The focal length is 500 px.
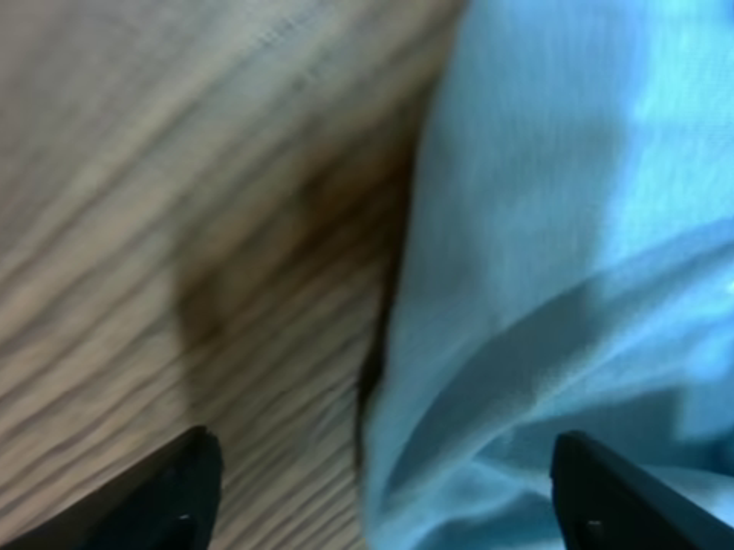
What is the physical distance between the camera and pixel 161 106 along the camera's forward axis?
10.1 cm

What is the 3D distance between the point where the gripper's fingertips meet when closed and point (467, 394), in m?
0.03

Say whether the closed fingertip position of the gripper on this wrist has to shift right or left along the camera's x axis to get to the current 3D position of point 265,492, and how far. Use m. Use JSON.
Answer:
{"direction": "left", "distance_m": 0.030}

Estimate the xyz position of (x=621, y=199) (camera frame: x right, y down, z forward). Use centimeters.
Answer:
(5.4, -1.6, 10.2)

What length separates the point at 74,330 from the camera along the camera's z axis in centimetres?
11.5

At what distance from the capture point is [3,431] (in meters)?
0.12

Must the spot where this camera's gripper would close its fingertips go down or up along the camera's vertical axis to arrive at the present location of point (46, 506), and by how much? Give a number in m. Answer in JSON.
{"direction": "down", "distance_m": 0.025}

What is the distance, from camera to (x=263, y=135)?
0.336 feet

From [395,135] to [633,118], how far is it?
4.8cm

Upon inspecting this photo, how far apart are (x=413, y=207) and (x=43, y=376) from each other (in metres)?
0.10

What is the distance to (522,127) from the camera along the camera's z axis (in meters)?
0.10

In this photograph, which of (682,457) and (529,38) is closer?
(529,38)

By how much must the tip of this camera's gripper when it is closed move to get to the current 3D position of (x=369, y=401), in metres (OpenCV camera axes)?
(-0.003, -0.004, 0.026)

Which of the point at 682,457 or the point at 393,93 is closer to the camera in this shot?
the point at 393,93

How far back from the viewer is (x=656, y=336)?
0.11 m

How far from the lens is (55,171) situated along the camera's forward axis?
10.4 cm

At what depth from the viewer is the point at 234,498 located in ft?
0.42

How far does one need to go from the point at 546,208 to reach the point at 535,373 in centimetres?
3.7

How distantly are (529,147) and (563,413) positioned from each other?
0.06 meters

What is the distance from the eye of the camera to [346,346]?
0.12m

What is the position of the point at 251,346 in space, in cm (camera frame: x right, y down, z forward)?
(-2.7, 1.7, 11.7)

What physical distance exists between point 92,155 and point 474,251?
81 millimetres

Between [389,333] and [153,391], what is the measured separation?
2.28 inches

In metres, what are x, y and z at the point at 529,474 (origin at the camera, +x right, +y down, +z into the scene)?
(0.040, 0.049, 0.121)
